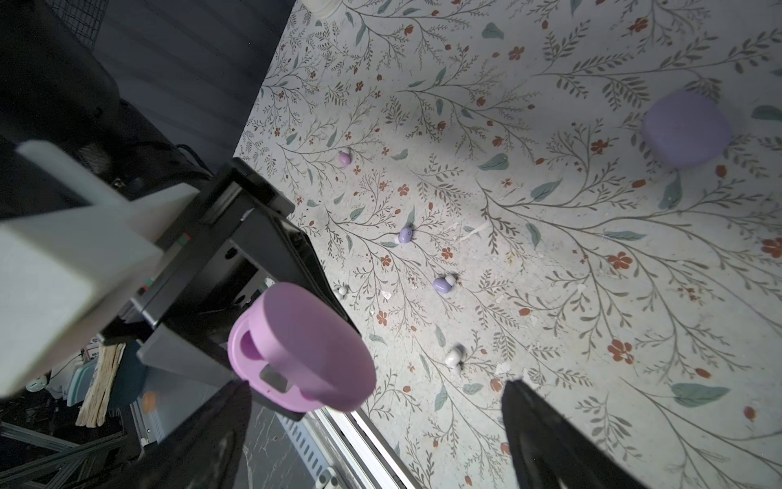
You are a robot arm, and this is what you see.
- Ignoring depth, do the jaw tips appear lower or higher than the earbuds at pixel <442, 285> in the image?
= lower
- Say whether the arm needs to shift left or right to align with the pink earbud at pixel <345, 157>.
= left
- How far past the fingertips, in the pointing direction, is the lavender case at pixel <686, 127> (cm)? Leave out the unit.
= 17.4
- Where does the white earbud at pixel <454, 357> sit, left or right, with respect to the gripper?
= right
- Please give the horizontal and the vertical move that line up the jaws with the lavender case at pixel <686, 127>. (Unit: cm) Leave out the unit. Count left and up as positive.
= -24.5, 6.5
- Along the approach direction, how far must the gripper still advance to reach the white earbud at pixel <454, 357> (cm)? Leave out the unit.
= 15.8
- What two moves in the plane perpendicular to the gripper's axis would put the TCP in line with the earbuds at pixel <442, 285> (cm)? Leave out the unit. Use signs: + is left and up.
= -7.4, -10.3
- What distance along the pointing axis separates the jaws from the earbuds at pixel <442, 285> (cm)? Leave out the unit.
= 20.9
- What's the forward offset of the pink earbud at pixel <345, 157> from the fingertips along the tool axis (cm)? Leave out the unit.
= 38.6
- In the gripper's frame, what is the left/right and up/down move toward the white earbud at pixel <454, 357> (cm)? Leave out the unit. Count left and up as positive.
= -8.3, -16.0
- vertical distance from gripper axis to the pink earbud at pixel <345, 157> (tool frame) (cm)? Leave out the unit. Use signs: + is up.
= 0.2
